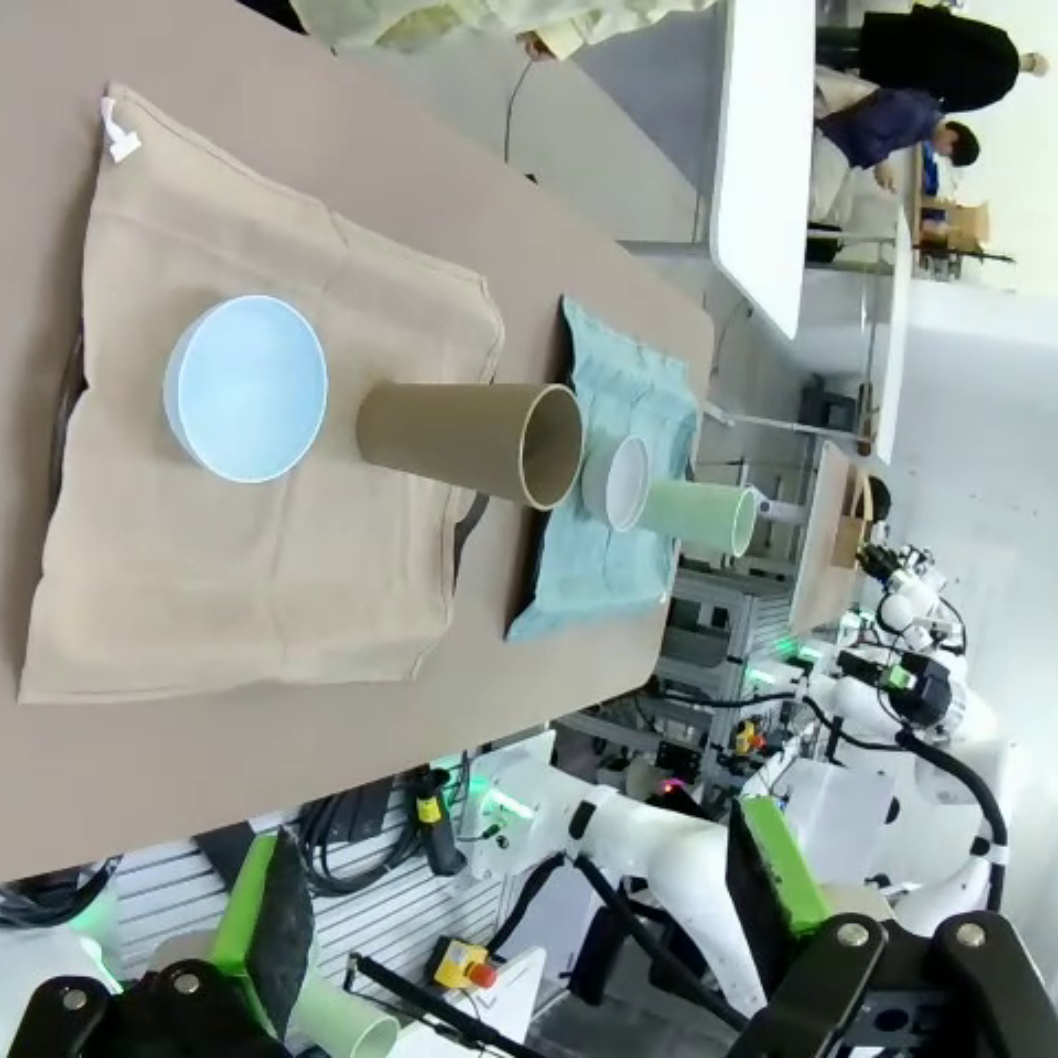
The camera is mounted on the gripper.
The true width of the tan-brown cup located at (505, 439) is 0.07 metres.
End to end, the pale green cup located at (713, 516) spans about 0.14 metres.
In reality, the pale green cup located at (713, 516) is 0.08 metres wide.
